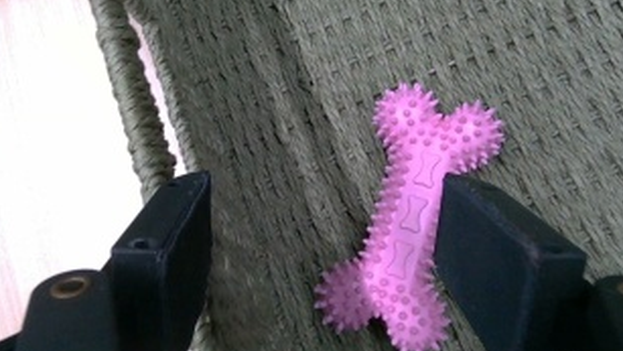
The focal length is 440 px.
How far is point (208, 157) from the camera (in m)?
0.191
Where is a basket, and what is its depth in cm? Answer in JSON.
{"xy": [563, 27], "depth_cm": 21.8}
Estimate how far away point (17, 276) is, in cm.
25.2
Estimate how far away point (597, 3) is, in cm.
21.7
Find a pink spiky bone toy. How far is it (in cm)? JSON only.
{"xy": [410, 222], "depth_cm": 18.8}
